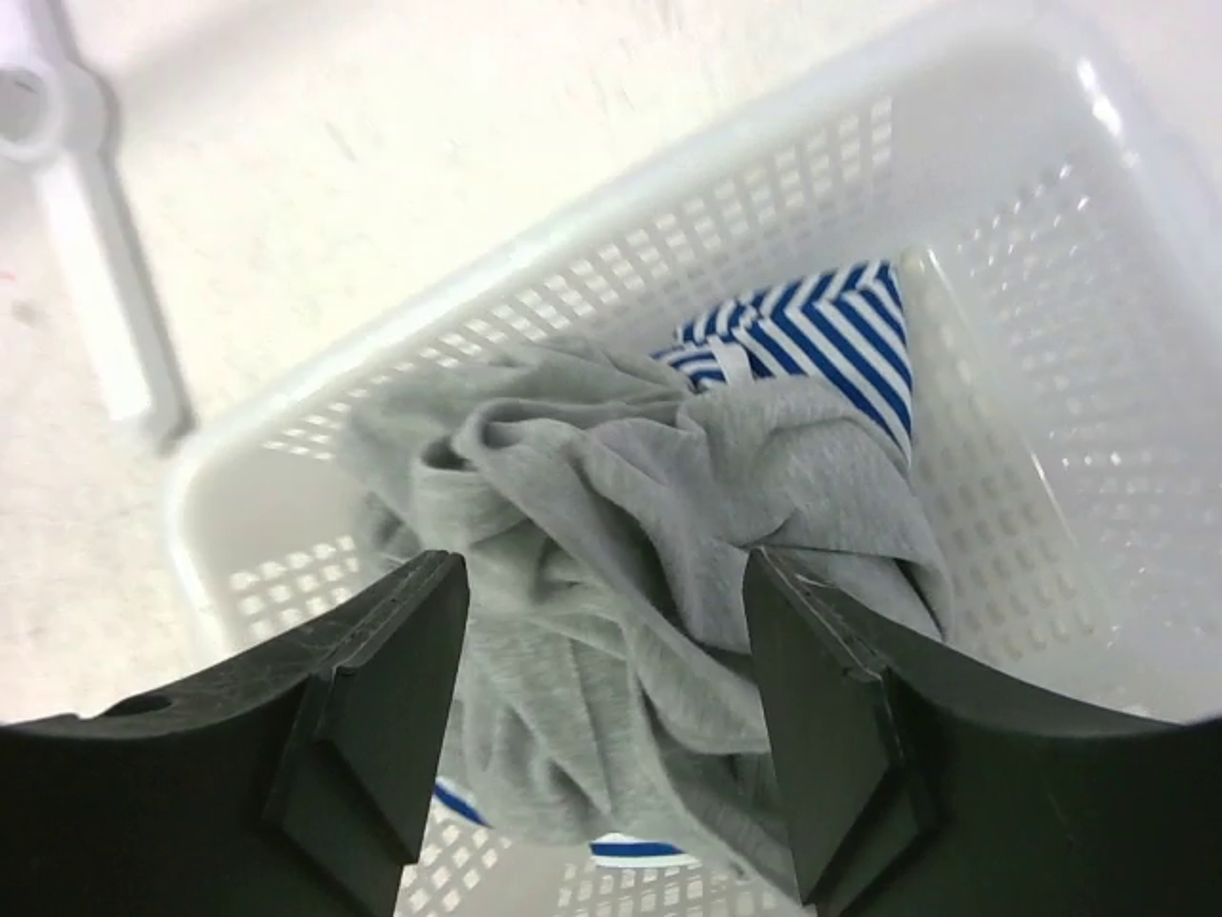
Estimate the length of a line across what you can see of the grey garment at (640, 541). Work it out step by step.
Actual size ≈ 15.9 cm
Endpoints: (582, 840), (674, 371)
Apparent size = √((674 - 582)² + (840 - 371)²) = 478 px
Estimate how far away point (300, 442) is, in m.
0.287
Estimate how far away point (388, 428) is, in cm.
26.0
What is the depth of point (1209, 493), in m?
0.230
